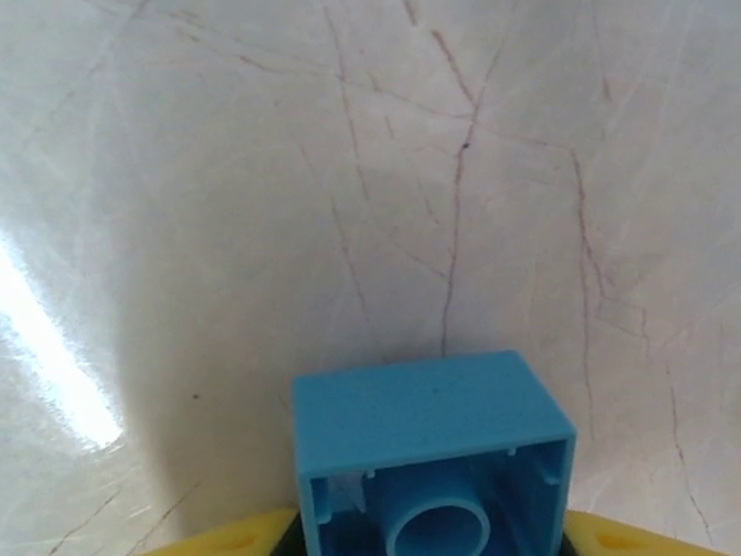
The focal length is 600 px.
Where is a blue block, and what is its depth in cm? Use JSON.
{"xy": [406, 508], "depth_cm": 7.3}
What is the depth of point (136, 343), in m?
0.077
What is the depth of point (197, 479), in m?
0.088
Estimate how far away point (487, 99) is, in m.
0.073
